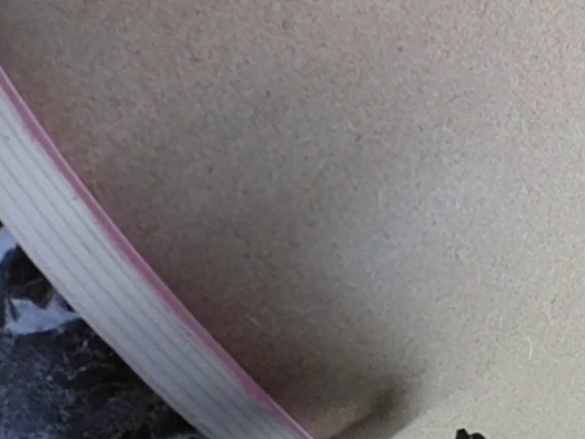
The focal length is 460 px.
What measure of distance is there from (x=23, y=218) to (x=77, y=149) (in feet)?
0.053

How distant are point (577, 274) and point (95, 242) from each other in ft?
0.406

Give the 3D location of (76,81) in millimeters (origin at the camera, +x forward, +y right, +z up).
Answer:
(73, -39, 24)

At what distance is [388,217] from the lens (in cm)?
9.4

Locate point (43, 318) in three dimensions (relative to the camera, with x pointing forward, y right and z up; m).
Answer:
(0.090, -0.056, -0.022)

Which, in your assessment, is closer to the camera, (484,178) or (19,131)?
(19,131)

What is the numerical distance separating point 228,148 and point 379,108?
31 mm

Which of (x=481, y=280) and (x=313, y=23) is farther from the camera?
(x=481, y=280)

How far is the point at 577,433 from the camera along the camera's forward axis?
0.133 meters

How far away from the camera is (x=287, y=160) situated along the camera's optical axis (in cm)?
8.6

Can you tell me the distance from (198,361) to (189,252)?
0.022 metres

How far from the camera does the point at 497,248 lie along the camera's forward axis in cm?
10.3

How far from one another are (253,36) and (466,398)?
0.104 meters

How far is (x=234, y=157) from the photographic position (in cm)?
8.3

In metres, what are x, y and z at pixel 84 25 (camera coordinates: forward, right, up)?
(0.071, -0.037, 0.034)

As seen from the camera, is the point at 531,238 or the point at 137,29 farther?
the point at 531,238

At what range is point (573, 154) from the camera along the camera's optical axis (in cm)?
10.3

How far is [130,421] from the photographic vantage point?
10.1 cm

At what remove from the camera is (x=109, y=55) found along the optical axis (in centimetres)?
7.3

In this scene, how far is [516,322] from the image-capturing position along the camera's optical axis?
110 mm

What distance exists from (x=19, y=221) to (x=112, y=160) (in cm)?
2.1
